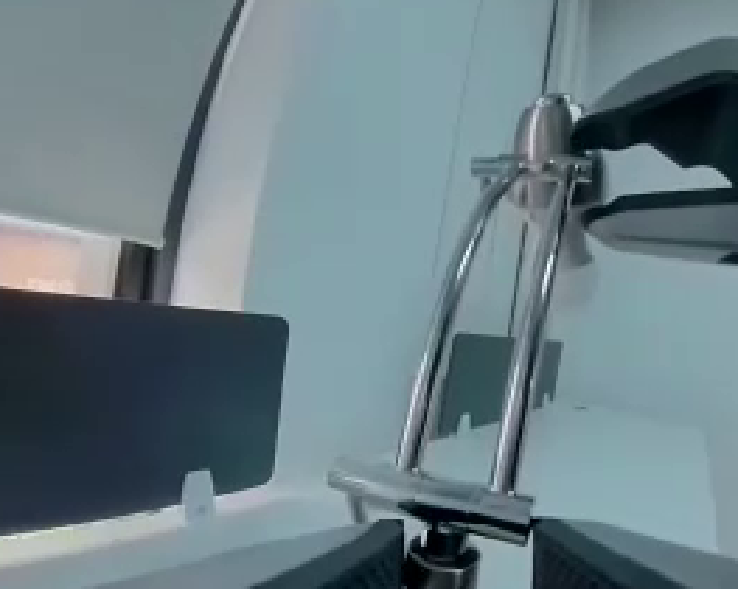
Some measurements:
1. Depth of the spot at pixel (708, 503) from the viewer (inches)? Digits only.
22.9
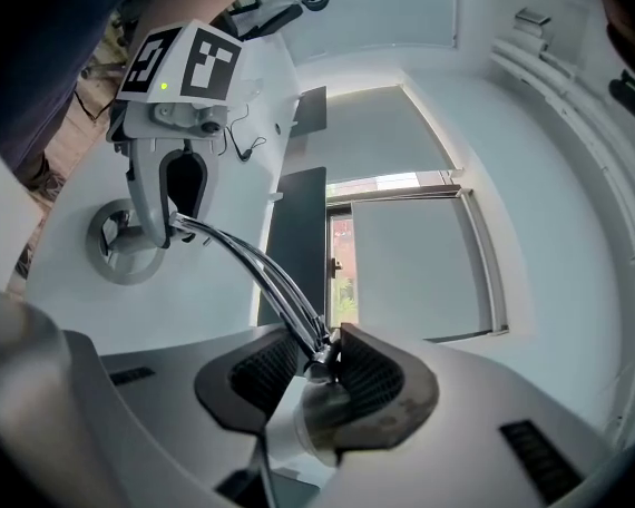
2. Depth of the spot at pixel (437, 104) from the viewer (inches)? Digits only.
29.0
